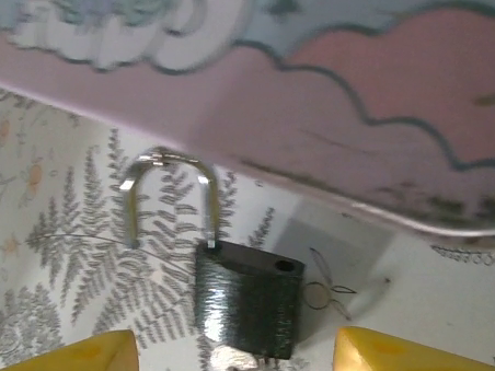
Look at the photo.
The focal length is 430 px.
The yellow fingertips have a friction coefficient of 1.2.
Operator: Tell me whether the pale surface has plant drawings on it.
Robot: yes, it does
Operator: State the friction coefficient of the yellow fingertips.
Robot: The yellow fingertips have a friction coefficient of 1.2.
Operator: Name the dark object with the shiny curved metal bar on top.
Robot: an open padlock
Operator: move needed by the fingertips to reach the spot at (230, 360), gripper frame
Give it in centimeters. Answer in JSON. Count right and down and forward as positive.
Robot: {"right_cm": -0.1, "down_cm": 3.9, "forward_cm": 3.4}
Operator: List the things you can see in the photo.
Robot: padlock, pink patterned object, fern-print surface, yellow gripper tips
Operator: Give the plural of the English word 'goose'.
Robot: The plural of 'goose' is 'geese'.
